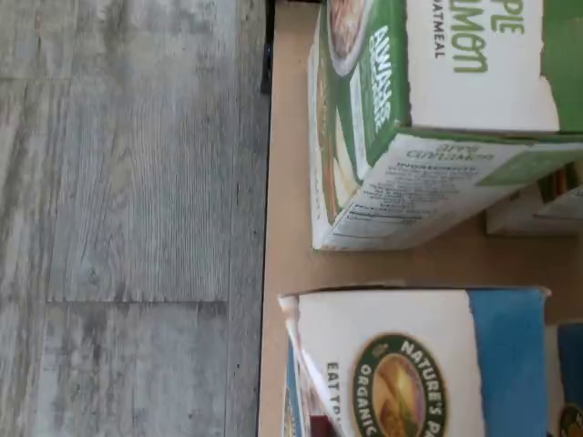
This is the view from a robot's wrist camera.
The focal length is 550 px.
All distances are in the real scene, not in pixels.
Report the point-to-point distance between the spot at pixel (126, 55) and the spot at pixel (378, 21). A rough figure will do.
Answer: 34 cm
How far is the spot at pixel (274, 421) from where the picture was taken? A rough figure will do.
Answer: 32 cm
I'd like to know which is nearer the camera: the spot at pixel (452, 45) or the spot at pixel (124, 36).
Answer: The spot at pixel (452, 45)
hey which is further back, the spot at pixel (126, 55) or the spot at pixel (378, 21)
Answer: The spot at pixel (126, 55)
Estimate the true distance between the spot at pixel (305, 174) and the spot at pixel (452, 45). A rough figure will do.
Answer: 20 cm
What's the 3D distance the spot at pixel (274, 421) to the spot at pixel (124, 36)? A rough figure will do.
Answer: 33 cm
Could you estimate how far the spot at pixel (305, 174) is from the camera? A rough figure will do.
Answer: 35 cm
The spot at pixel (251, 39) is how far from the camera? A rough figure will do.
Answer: 46 cm
